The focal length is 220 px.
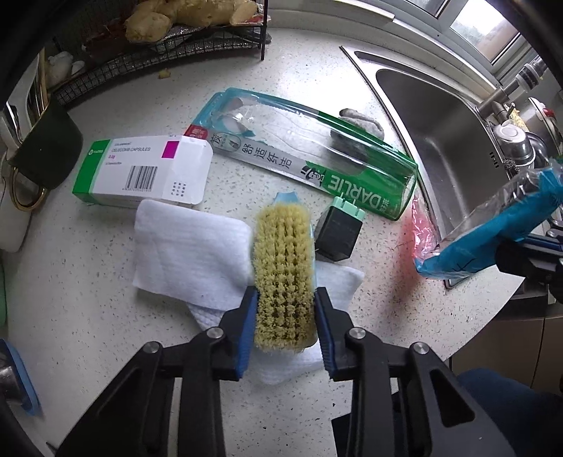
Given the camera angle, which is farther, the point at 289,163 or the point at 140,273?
the point at 289,163

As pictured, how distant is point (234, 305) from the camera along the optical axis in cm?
12.2

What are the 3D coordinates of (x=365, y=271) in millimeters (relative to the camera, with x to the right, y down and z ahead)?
(68, 30, 169)

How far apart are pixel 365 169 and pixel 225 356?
0.17m

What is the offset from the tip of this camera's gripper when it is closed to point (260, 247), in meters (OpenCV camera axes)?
(-0.014, -0.028, -0.005)

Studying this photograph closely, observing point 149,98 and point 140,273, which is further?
point 149,98

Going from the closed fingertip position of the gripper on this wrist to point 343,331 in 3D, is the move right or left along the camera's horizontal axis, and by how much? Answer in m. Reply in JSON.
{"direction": "right", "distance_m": 0.025}

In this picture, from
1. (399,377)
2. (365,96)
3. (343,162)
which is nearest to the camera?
(399,377)

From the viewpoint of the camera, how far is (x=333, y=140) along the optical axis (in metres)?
0.17

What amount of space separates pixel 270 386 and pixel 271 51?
0.40 metres

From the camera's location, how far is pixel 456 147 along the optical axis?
0.44m

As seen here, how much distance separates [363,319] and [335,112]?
0.21 metres

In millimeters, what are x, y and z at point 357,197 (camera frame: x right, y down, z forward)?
(63, -34, 177)

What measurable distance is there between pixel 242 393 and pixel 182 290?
0.09 m

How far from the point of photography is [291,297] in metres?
0.11

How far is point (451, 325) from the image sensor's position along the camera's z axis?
0.562ft

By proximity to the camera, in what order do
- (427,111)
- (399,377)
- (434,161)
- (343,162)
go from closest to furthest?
(399,377)
(343,162)
(427,111)
(434,161)

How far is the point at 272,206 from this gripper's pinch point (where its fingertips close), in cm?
5.4

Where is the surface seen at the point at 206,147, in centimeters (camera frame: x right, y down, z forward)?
(-6.2, -7.1, 15.2)

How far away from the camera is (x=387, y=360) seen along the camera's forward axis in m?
0.06

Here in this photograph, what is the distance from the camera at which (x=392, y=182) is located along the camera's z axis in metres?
0.17

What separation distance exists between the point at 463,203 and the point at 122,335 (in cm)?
76.1

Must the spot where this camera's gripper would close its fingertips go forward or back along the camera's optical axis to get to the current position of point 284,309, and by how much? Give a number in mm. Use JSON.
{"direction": "back", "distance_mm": 20}

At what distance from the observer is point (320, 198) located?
0.18 meters

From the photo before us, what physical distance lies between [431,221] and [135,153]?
0.29m

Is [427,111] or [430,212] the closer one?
[430,212]

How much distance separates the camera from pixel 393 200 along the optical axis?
0.575ft
